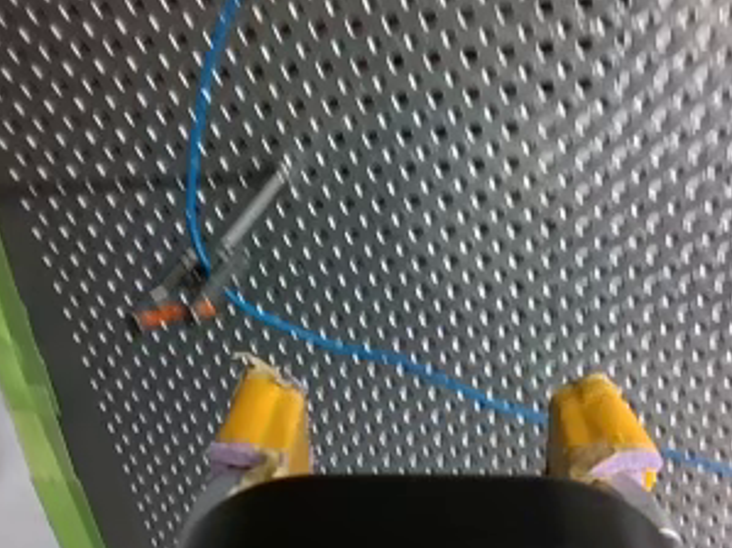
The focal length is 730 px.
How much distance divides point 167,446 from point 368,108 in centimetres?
31.4

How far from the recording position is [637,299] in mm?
443

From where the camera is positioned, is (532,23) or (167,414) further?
(167,414)

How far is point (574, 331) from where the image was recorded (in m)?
0.46

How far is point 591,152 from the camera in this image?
406mm

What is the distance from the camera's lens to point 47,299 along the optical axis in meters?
0.53

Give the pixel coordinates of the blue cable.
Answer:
[388, 360]

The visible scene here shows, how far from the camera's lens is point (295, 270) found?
1.579 ft

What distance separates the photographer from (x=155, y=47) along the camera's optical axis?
1.400ft

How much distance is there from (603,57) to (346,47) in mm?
137

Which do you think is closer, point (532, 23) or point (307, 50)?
point (532, 23)

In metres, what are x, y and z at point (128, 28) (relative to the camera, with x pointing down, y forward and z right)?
(-0.137, 0.425, -0.131)

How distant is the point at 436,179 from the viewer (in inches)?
16.94

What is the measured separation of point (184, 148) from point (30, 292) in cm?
16.9

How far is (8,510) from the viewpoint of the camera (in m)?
0.65

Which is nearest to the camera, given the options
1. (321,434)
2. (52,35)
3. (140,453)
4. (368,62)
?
(368,62)

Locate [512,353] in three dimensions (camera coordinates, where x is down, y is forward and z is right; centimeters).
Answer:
(5.2, 47.7, 9.6)

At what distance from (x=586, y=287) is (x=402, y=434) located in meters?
0.17

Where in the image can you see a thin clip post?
(226, 243)
